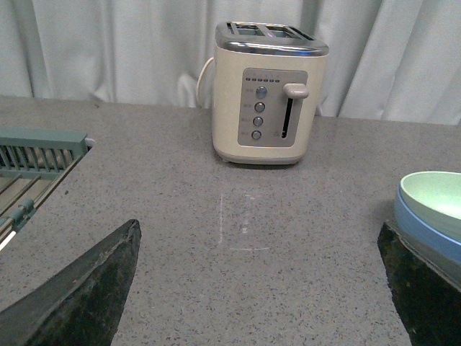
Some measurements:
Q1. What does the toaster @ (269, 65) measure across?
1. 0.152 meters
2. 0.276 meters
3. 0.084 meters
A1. 1

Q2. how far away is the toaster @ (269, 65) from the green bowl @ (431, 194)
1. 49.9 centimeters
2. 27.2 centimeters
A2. 2

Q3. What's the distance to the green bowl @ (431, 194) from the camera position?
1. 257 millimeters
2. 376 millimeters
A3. 2

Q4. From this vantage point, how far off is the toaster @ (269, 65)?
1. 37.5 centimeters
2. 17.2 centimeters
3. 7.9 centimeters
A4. 1

